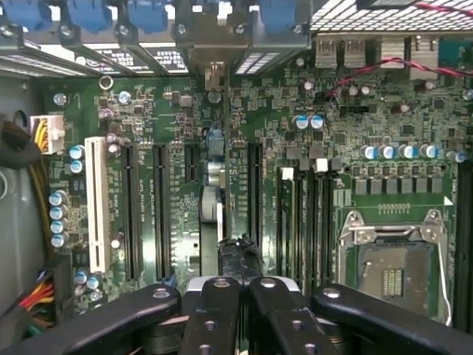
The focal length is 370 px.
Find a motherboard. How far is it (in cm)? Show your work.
Location: (336, 178)
Endpoints: (50, 169), (457, 182)
Span in the image = sqrt((457 - 50)**2 + (182 - 169)**2) = 407 px
Real span ~ 27.4 cm
Depth = focal length * real span / span in the image = 370 * 27.4 / 407 = 24.9 cm
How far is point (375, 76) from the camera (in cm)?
24.1
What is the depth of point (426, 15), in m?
0.170
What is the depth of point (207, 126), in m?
0.241
